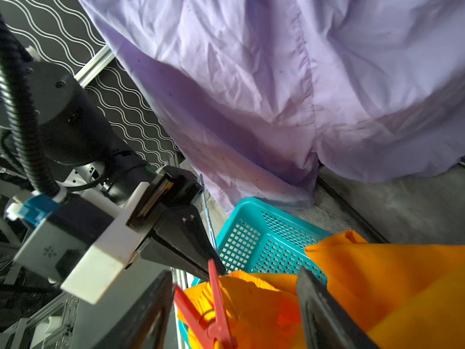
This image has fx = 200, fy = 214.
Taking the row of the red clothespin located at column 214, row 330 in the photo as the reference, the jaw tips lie above it.
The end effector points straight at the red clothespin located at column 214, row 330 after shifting 0.5 inches left and 1.4 inches down.
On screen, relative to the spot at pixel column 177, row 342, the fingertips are higher.
